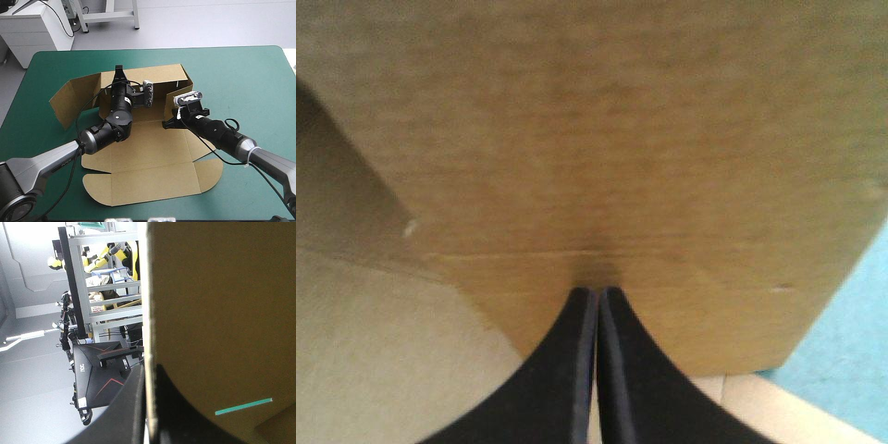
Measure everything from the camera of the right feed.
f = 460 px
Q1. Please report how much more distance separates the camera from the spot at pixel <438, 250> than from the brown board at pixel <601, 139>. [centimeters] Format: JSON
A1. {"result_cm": 3.0}

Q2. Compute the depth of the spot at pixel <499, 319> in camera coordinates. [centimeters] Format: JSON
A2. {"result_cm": 14.6}

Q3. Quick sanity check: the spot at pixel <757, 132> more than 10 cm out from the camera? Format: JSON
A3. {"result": false}

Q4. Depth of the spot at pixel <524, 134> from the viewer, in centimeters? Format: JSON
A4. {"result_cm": 8.3}

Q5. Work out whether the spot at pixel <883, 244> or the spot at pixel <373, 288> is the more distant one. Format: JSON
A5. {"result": "spot at pixel <373, 288>"}

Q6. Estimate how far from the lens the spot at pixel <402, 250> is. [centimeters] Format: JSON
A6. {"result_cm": 27.7}

